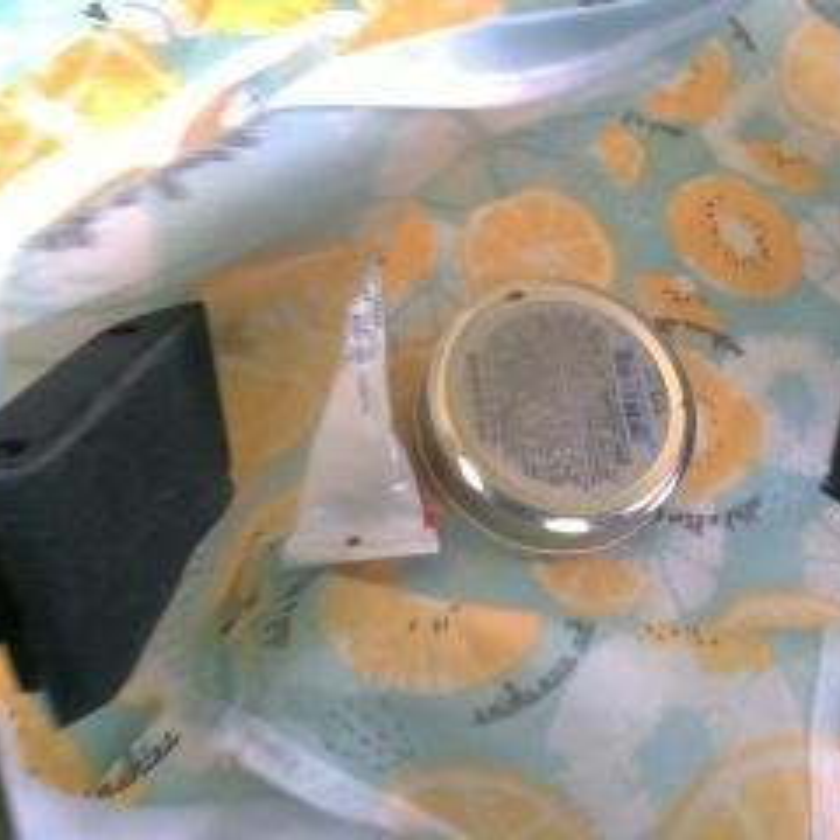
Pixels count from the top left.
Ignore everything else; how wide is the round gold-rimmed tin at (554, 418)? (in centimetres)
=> 6.8 cm
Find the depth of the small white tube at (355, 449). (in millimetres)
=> 169 mm
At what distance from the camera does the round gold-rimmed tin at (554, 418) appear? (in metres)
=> 0.185 m
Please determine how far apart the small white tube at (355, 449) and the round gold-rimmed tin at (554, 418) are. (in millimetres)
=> 49 mm
